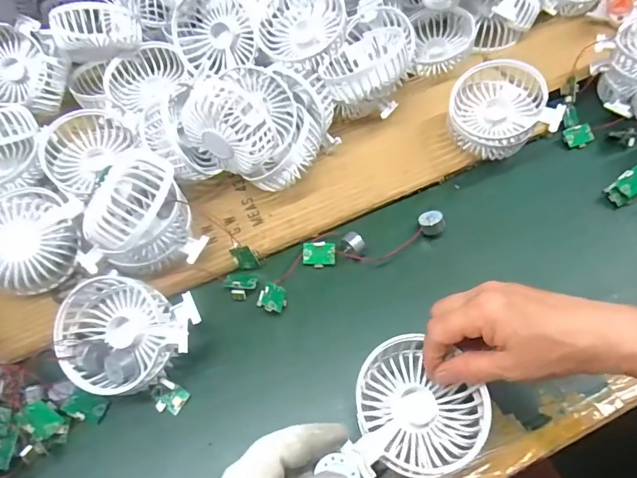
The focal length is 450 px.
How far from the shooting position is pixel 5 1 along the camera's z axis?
527 mm

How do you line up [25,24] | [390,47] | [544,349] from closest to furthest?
[544,349]
[390,47]
[25,24]

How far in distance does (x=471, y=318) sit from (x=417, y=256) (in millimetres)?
145

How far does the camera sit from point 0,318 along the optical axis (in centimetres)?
40.1

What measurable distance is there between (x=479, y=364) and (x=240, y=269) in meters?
0.230

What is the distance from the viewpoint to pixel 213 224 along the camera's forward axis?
0.442 metres

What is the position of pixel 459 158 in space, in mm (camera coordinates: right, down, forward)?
(148, -85, 473)

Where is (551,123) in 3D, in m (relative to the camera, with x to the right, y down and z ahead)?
(0.223, -0.110, 0.429)

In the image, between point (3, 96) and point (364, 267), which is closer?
point (364, 267)

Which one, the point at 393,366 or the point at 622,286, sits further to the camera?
the point at 622,286

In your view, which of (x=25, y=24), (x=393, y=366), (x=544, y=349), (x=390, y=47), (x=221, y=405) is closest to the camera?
(x=544, y=349)

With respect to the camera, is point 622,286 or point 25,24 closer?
point 622,286

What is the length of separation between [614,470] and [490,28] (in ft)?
4.014

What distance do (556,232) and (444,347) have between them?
0.213 meters

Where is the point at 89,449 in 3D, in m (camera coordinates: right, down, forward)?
(-0.180, 0.165, 0.352)

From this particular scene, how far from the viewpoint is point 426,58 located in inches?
21.17

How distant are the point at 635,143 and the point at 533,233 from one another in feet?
0.608

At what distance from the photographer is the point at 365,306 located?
0.414 meters

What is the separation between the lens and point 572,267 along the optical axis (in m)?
0.420

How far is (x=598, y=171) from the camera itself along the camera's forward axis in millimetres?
474

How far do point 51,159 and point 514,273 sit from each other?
465mm

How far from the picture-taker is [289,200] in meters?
0.452

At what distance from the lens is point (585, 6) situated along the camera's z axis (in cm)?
57.9
